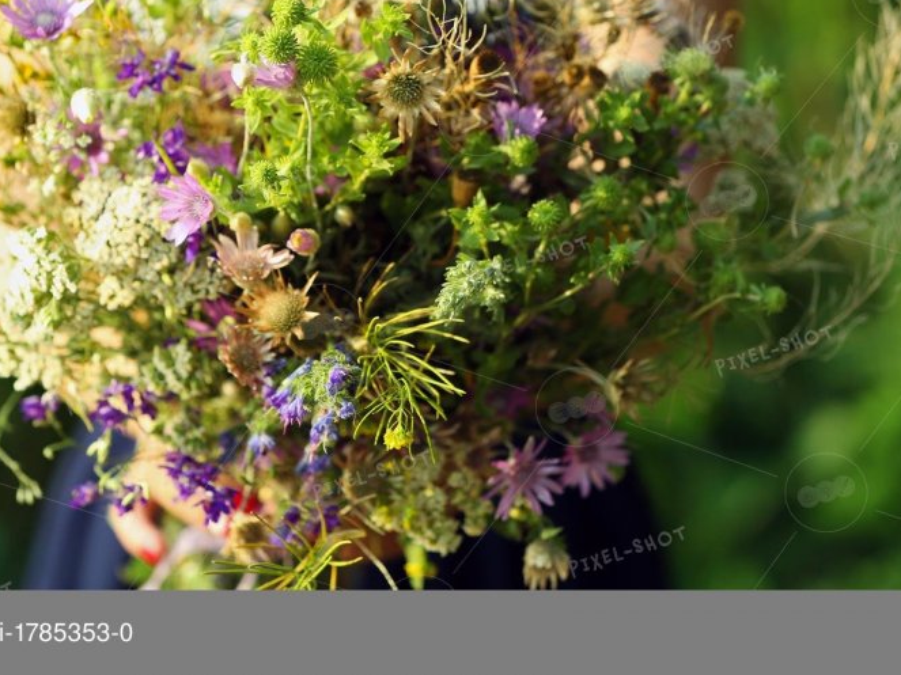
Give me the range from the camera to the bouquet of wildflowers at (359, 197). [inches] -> 33.4 in
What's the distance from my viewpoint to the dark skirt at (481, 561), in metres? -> 1.077 m
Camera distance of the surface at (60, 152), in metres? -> 0.871 m
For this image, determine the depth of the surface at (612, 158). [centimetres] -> 88.1 cm
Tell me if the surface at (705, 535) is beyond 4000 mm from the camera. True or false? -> False
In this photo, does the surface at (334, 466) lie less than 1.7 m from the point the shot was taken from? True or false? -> True
